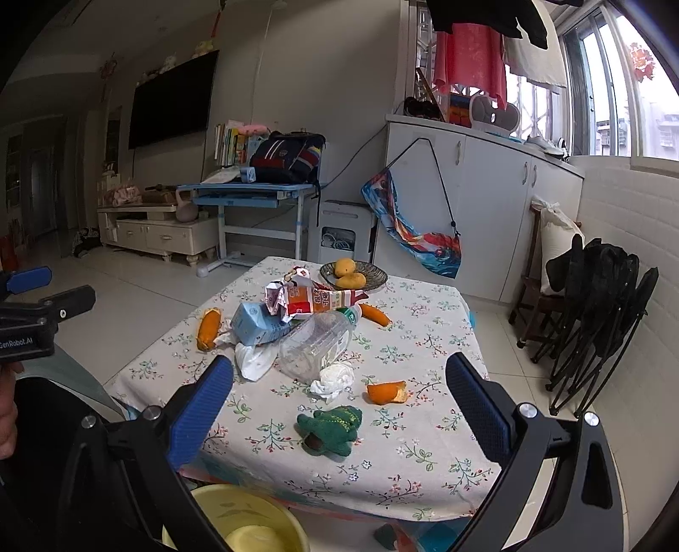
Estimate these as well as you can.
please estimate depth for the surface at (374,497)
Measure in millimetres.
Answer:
190 mm
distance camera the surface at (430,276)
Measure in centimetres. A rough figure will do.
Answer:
140 cm
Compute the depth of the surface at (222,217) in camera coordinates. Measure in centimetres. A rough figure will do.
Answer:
161 cm
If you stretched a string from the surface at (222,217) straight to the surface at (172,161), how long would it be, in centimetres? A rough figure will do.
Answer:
92 cm
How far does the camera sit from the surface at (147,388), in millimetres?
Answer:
243 mm
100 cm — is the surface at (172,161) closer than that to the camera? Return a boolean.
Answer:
false
